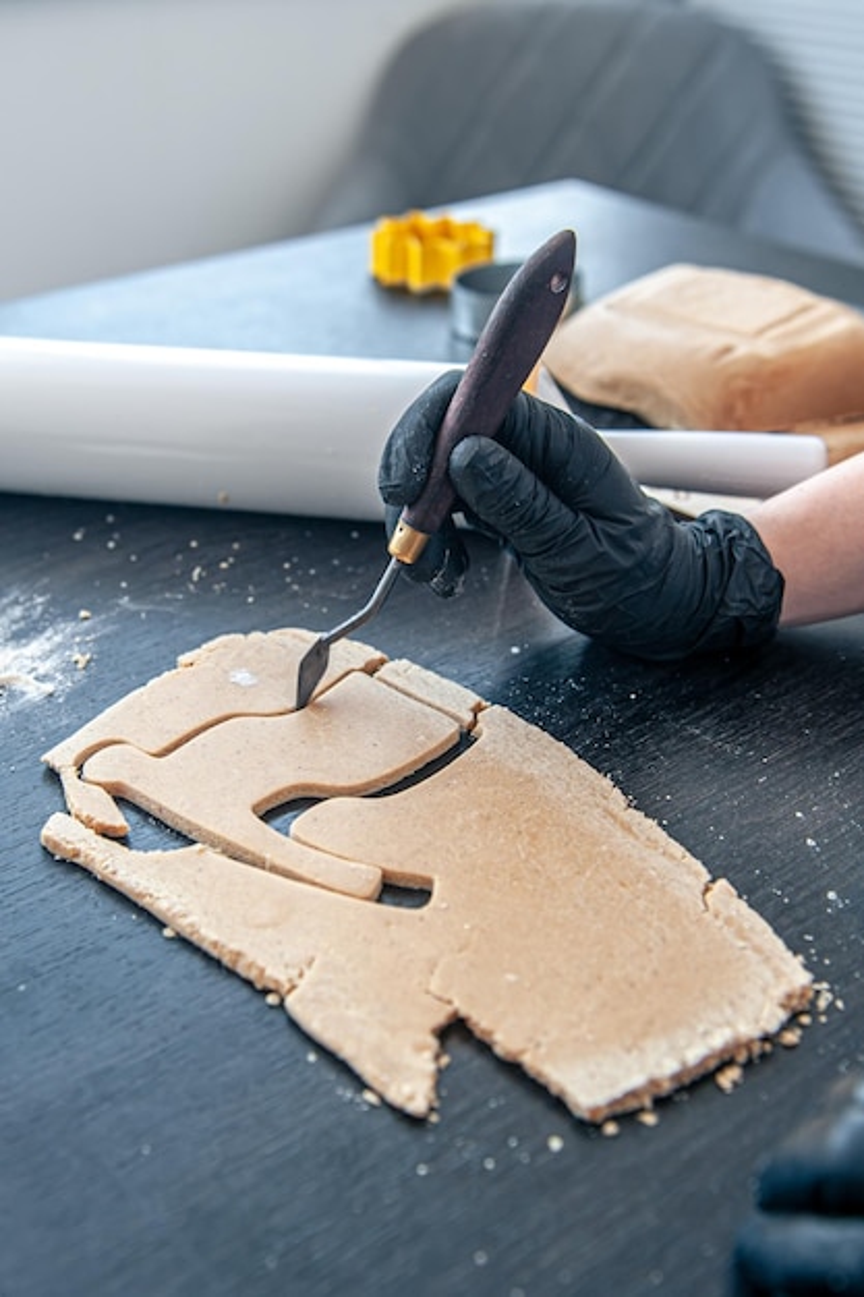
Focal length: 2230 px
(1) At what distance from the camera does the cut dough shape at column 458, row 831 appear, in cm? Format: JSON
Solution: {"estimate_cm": 72.5}
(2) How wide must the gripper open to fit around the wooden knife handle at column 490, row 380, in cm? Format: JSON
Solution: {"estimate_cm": 1.7}
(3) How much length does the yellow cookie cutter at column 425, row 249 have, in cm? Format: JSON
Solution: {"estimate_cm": 6.4}
